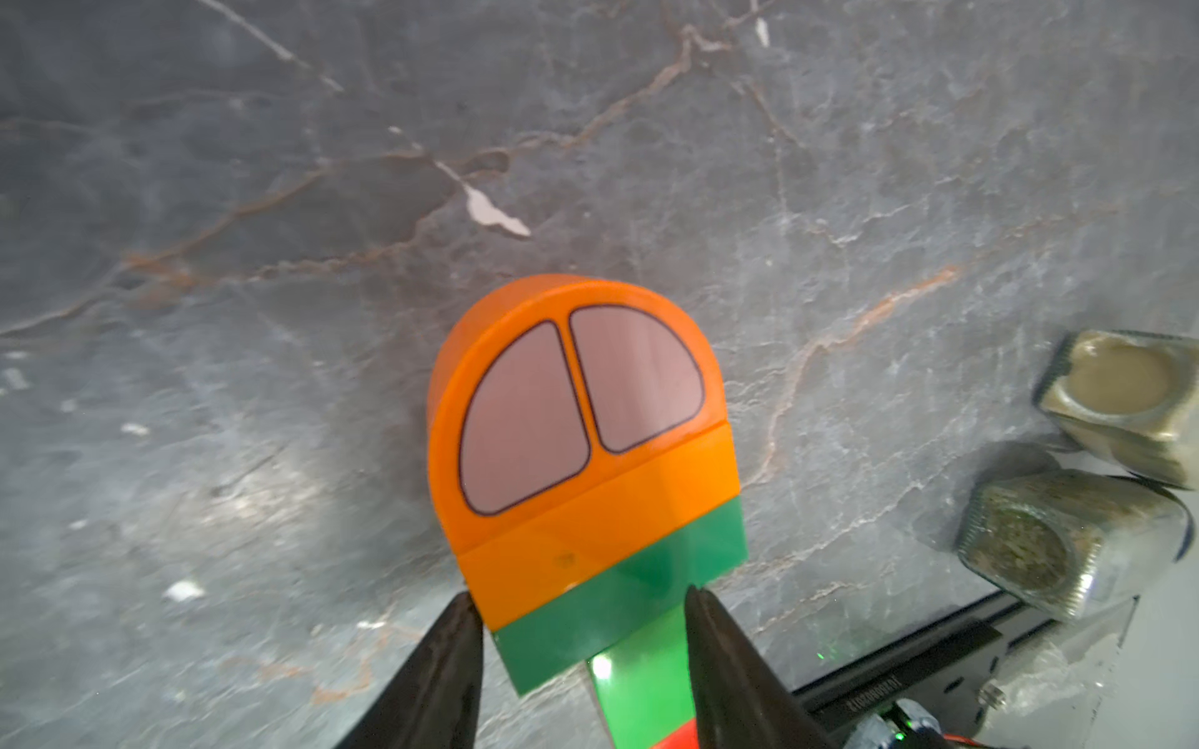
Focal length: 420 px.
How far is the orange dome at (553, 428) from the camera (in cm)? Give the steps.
Actual size ≈ 6.0 cm
Endpoints: (431, 496), (708, 343)
Size in pixels = √((708 − 431)² + (496 − 343)²) = 316 px
Distance from the camera = focal length × actual size ÷ size in pixels = 420 × 6.0 ÷ 316 = 8.0 cm
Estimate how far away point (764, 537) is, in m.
0.157
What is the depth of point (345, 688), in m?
0.111
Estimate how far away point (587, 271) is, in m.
0.109
